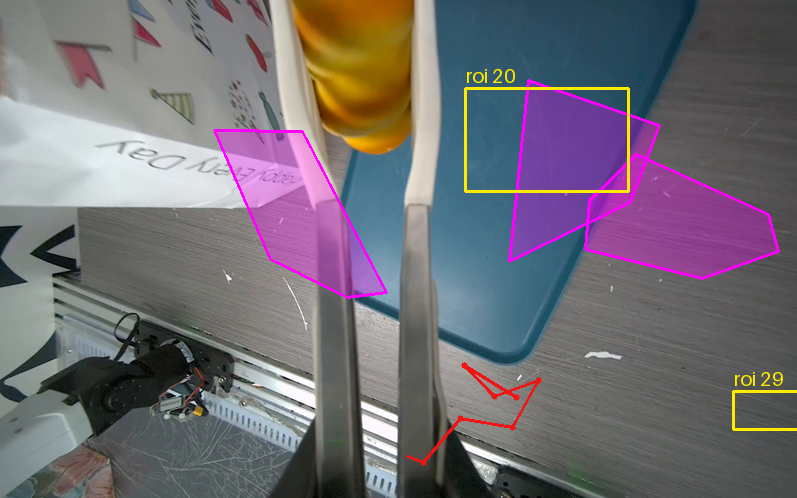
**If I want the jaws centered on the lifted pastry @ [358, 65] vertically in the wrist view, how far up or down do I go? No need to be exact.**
10 cm up.

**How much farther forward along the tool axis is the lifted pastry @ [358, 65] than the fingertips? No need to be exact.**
Around 4 cm.

